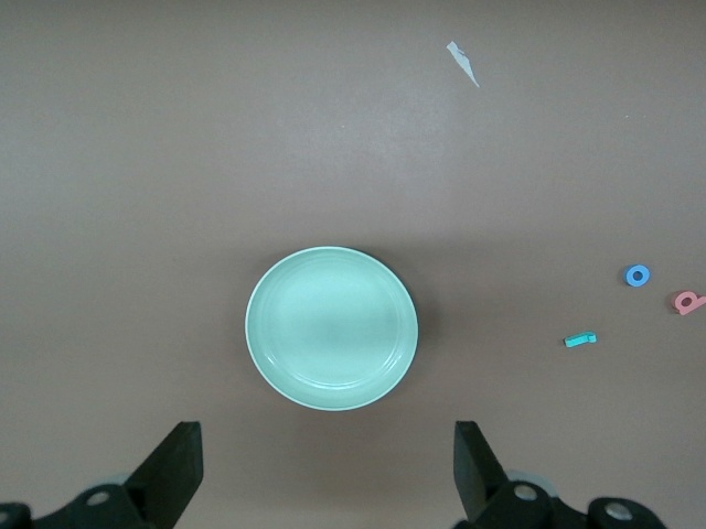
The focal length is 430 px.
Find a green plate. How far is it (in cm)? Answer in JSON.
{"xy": [332, 316], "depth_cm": 51.0}
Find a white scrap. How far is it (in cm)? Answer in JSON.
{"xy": [457, 52], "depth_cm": 44.8}
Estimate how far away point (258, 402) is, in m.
0.542
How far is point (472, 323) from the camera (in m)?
0.505
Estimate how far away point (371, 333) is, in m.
0.510
